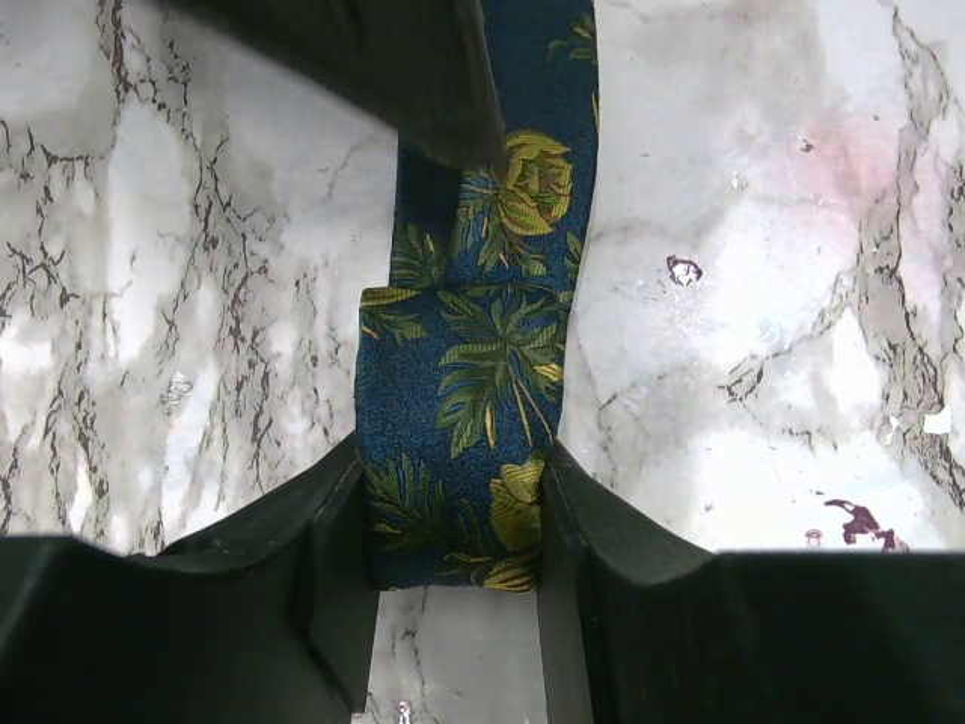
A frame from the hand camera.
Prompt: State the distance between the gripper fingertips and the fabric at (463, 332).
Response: 1.7 inches.

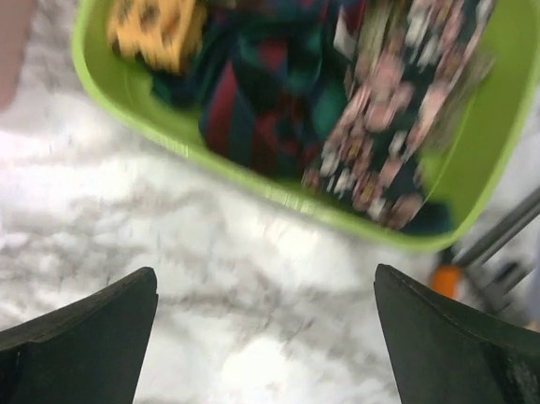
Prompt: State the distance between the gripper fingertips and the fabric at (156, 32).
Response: 9.2 inches.

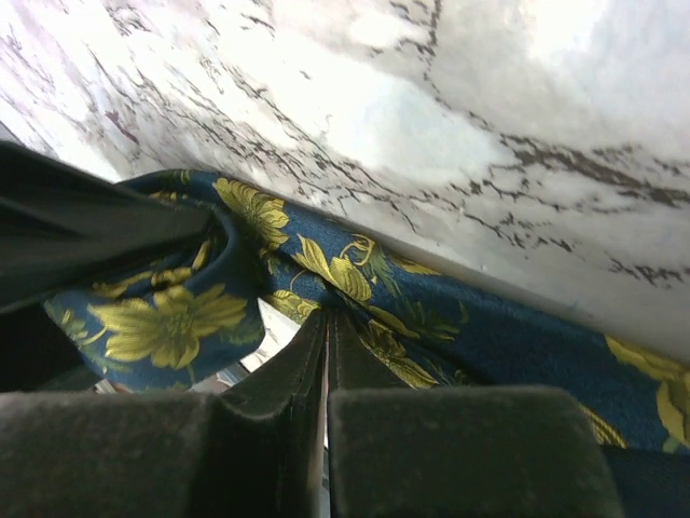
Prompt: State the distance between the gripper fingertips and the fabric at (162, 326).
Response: 2.1 inches.

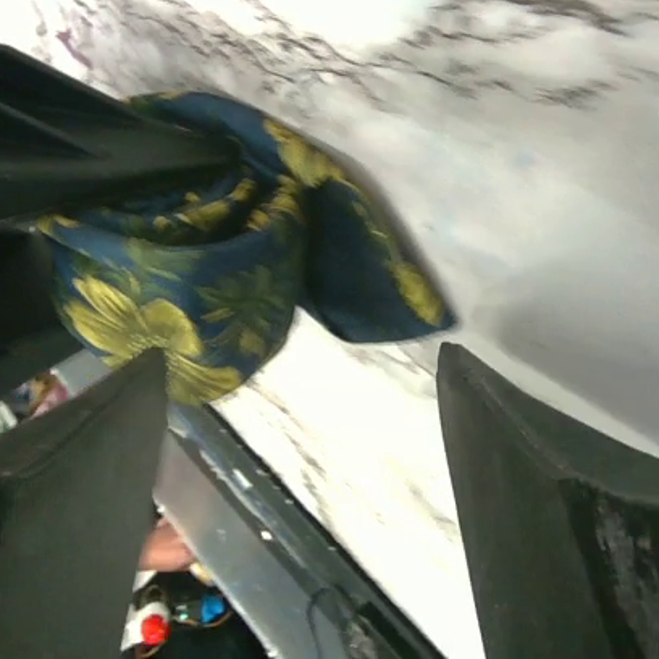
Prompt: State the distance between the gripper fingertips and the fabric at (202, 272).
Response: 1.2 inches.

